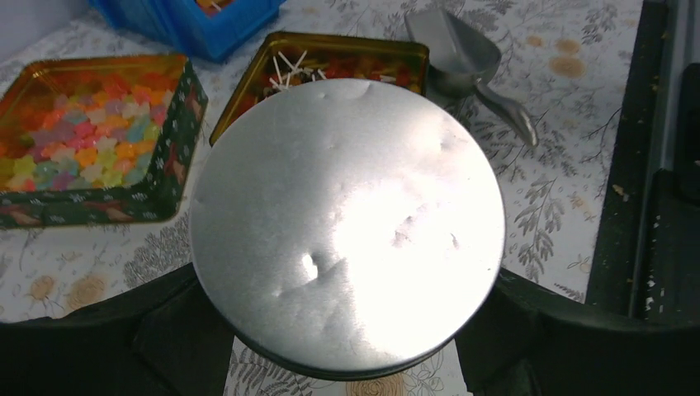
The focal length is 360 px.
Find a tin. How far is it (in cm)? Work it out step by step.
Position in the image: (331, 57)
Edge pixels: (234, 90), (424, 45)
Size in pixels = sqrt((424 - 234)^2 + (90 - 45)^2) = 195 px
Real size: about 19.2 cm
Distance from the camera = focal length * real size / size in pixels = 360 * 19.2 / 195 = 35.4 cm
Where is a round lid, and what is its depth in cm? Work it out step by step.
Position in the image: (348, 220)
Edge pixels: (252, 108), (442, 345)
Size in pixels = sqrt((442 - 252)^2 + (345 - 108)^2) = 304 px
Real size: about 8.0 cm
Distance from the camera = focal length * real size / size in pixels = 360 * 8.0 / 304 = 9.5 cm
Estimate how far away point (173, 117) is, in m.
0.320
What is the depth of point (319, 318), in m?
0.080
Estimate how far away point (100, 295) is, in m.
0.281
